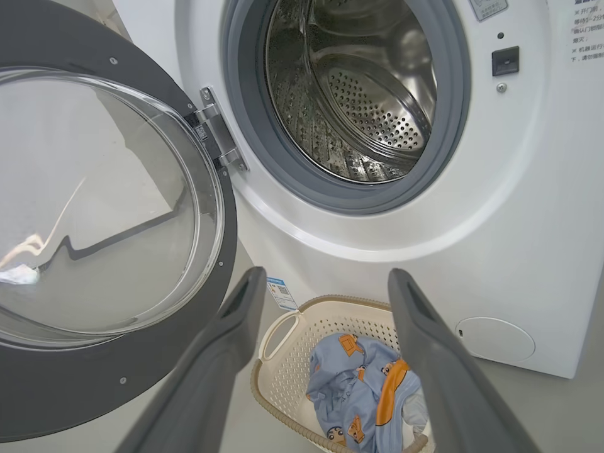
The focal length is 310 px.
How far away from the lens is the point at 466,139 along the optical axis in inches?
12.01

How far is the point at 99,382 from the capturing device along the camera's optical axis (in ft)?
1.035

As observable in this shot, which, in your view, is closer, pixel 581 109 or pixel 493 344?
pixel 581 109

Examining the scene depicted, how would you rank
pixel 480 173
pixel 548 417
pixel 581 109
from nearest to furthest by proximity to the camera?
pixel 581 109 < pixel 480 173 < pixel 548 417

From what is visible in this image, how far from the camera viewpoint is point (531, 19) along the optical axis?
0.220 m

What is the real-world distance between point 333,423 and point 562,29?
52.6cm

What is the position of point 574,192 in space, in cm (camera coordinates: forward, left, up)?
(26.0, -24.6, 3.0)

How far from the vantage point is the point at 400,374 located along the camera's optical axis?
426 millimetres

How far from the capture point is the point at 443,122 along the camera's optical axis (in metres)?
0.304

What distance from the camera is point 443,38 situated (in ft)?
0.863

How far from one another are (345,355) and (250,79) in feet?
1.461

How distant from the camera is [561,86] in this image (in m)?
0.223

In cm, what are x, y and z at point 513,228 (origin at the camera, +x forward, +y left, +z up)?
(31.3, -22.4, -0.2)

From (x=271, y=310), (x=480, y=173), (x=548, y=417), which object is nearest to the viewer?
(x=480, y=173)

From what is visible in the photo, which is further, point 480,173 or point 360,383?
point 360,383

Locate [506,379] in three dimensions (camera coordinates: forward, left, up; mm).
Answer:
(442, -308, -231)

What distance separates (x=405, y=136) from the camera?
646 mm

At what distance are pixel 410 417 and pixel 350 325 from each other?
7.27 inches

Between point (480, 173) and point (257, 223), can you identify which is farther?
point (257, 223)

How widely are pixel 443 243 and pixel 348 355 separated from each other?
244 millimetres

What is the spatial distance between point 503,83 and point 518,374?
422 mm

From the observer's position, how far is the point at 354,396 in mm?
442

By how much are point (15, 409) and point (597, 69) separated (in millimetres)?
546
